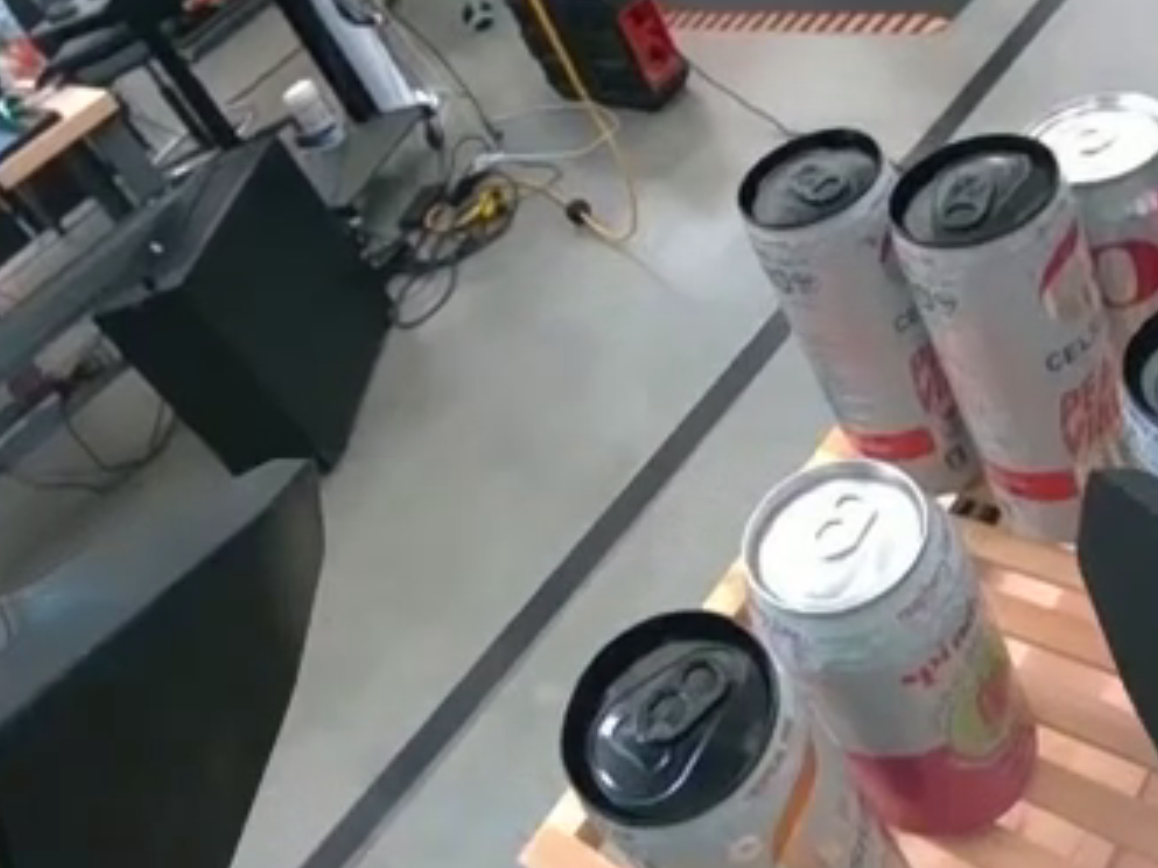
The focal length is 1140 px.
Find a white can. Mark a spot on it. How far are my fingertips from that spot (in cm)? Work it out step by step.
Where the fingertips would meet: at (706, 513), depth ≈ 11.0 cm
White can: at (991, 246), depth ≈ 33.9 cm
Ahead = object depth - fingertip depth = 33.9 - 11.0 = 22.9 cm
Right of the fingertips ≈ 10.7 cm
Down from the fingertips ≈ -4.0 cm
Total distance = √(ahead² + right² + down²) = √(22.9² + 10.7² + (-4.0)²) = 25.6 cm
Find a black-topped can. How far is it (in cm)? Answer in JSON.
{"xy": [704, 764], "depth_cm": 24.7}
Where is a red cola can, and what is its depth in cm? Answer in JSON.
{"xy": [1131, 166], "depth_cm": 38.2}
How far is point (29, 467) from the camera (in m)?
2.802
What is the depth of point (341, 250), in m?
2.817
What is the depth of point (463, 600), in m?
2.051
